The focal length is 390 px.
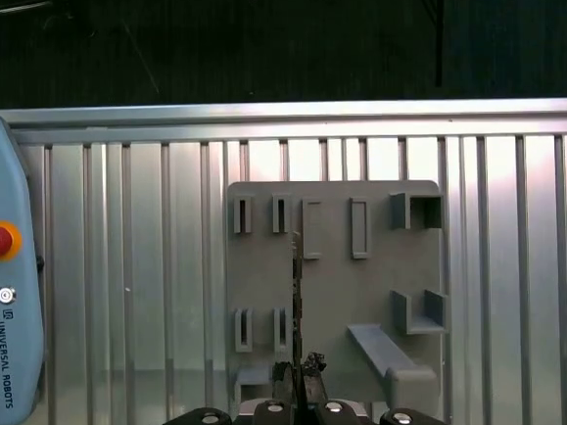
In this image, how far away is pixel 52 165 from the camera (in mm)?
381

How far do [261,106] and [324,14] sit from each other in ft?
3.185

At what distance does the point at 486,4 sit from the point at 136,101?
1132 millimetres

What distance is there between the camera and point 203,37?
1183 millimetres

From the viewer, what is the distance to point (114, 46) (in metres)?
1.170

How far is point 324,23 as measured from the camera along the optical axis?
120.1 centimetres

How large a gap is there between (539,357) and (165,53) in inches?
46.52

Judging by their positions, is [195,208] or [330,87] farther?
[330,87]

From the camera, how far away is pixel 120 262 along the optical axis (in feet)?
1.242

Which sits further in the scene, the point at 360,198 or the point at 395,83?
the point at 395,83

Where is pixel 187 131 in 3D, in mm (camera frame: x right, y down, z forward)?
(-95, -80, 384)

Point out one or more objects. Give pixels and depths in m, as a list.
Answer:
- slatted metal desk (156, 272): 0.379 m

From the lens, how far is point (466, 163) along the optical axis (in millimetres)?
393

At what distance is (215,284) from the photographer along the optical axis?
38.1cm

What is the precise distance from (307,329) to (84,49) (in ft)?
3.880

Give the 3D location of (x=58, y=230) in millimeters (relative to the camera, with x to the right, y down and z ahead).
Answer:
(-224, 18, 377)

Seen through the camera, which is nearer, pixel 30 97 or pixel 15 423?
pixel 15 423

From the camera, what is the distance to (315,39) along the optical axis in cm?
119.8
